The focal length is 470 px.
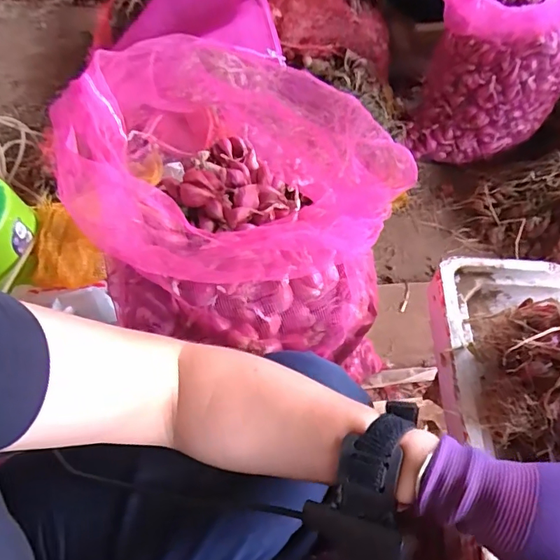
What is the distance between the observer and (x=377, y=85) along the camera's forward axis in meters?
1.316

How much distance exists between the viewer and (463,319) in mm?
446

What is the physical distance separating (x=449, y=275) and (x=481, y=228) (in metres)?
0.724

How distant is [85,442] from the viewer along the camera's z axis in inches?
12.11

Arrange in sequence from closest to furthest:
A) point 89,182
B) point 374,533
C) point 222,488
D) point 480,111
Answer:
1. point 374,533
2. point 222,488
3. point 89,182
4. point 480,111

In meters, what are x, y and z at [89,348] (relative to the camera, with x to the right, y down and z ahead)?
(-0.115, 0.042, 0.286)

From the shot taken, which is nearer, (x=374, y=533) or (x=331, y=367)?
(x=374, y=533)

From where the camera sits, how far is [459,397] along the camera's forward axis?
389 mm

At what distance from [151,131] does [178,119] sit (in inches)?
2.59

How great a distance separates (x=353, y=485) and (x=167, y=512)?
0.519 ft

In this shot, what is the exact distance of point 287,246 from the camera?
1.320 ft

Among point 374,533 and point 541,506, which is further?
point 374,533

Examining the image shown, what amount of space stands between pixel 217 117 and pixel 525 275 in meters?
0.735

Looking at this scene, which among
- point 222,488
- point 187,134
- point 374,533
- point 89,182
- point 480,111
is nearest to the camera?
point 374,533

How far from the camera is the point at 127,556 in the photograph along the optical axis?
0.352m

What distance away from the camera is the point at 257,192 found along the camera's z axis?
0.530 metres

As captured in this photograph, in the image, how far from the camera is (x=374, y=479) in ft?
0.867

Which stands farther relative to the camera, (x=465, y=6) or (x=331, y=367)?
(x=465, y=6)

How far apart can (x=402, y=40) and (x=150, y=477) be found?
1.388 metres

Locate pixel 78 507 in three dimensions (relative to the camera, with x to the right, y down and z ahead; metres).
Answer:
(-0.161, 0.183, 0.370)

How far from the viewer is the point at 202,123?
3.240 feet

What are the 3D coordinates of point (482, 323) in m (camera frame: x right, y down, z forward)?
(0.206, 0.044, 0.463)

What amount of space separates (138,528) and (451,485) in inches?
9.50
